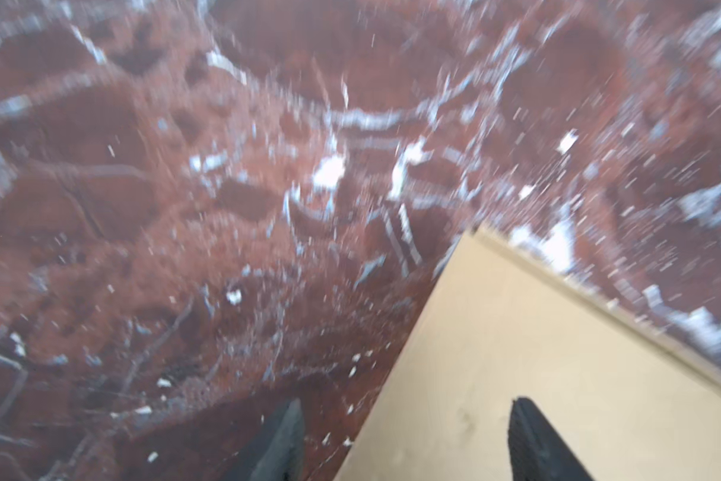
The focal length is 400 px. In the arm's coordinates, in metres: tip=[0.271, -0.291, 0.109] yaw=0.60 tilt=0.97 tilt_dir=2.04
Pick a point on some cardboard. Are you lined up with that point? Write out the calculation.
Cardboard: pixel (501, 306)
Going straight down, the gripper lands at: (379, 420)
Offset right in the picture ≈ 0.048 m
Offset up in the picture ≈ 0.038 m
Picture right, in the arm's axes = (cos(yaw), sin(yaw)) = (cos(0.60), sin(0.60)) = (0.825, 0.565)
Picture up, in the arm's axes = (-sin(yaw), cos(yaw)) = (-0.565, 0.825)
Move = offset right * picture right + offset up * picture up = 0.048 * (0.825, 0.565) + 0.038 * (-0.565, 0.825) = (0.018, 0.058) m
Goal = tip + move = (0.271, -0.291) + (0.018, 0.058) = (0.289, -0.233) m
Distance to move = sqrt(0.018^2 + 0.058^2) = 0.061 m
Lined up (within 0.02 m)? 0.061 >= 0.02, so no
